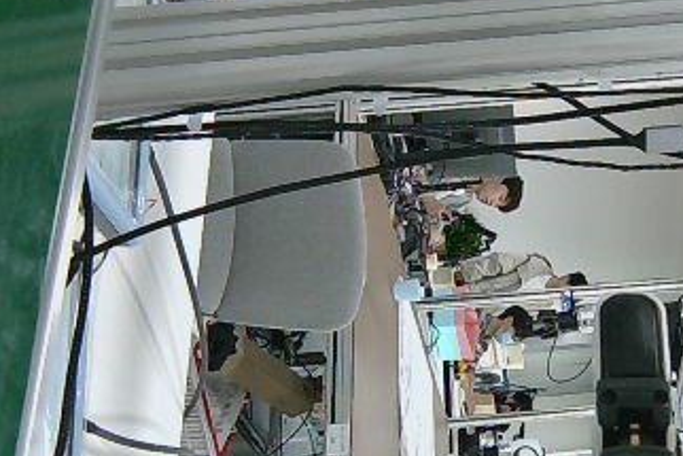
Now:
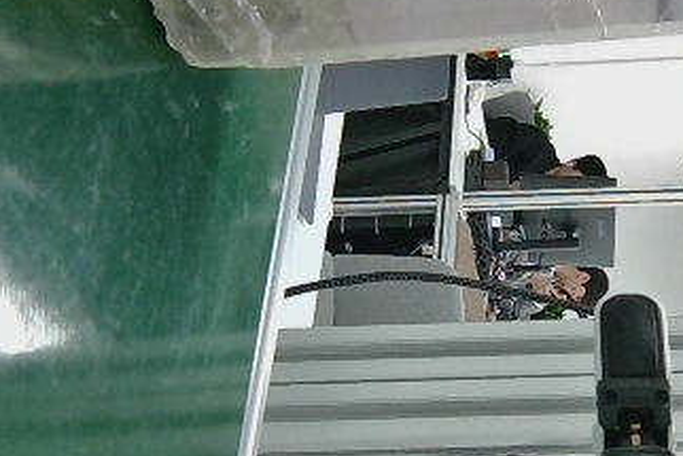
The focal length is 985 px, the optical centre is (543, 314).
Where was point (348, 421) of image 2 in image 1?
[202, 63]
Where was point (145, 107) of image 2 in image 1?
out of view
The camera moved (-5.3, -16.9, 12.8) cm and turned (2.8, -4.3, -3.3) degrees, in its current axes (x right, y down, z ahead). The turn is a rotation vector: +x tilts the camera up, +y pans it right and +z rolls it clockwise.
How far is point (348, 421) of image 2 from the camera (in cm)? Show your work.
In image 1: (202, 63)
Lens distortion: small
Without the rotation = (202, 63) rotated by (-2.8, 4.3, 3.3) degrees = (299, 102)
Parallax in y = 102 - 421 = -319 px
Pixels from centre = 102 - 314 = -212 px
Depth = (focal length * move down - pixels from centre * move ahead) / parallax = (985 * (-16.9) - (-212) * 12.8) / (-319) = (-16646.5 - (-2713.6)) / (-319) = -13932.9 / (-319) = 43.7 cm
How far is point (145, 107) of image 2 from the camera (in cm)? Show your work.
In image 1: out of view, so can't triangulate
Estimated depth ~ 22.1 cm
